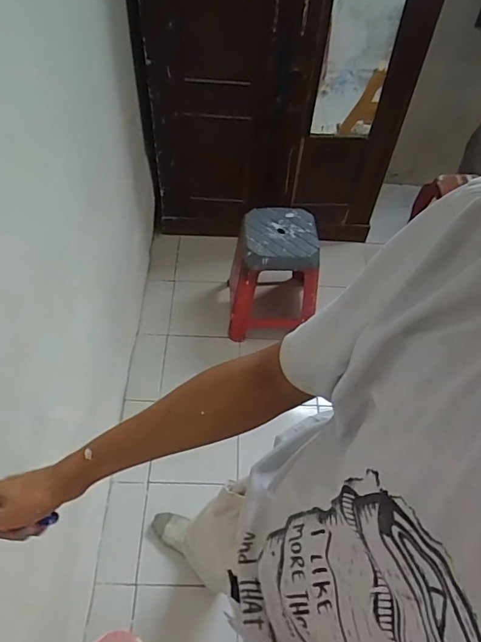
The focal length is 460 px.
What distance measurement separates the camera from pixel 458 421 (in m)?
0.257

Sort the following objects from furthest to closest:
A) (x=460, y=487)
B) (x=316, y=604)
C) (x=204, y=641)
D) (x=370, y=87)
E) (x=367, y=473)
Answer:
(x=370, y=87) > (x=204, y=641) > (x=316, y=604) > (x=367, y=473) > (x=460, y=487)

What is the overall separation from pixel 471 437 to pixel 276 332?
169.3 centimetres

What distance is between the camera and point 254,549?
1.659 feet

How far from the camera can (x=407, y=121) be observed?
2081mm

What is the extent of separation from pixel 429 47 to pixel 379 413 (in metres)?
1.997

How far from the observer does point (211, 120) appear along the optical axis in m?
1.859

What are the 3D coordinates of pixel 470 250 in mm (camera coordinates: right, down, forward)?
(134, -41, 269)

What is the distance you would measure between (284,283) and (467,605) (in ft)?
6.216

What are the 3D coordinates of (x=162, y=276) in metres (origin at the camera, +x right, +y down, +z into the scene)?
(-0.353, -0.203, 2.100)

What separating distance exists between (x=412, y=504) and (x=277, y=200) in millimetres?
2223

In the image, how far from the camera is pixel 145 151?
185.4 cm

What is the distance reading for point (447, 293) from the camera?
27.7 cm

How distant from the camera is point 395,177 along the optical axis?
2.719m

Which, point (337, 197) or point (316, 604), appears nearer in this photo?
point (316, 604)

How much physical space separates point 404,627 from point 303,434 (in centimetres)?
27.2

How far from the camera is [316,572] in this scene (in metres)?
0.400

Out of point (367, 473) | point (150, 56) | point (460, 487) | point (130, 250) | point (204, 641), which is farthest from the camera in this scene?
point (130, 250)

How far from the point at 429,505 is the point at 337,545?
0.133 m

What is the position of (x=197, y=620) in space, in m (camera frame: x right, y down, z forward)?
(-0.125, 0.858, 1.339)

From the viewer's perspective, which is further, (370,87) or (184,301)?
(184,301)

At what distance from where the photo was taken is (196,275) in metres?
2.140

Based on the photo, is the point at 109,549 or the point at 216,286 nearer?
the point at 109,549
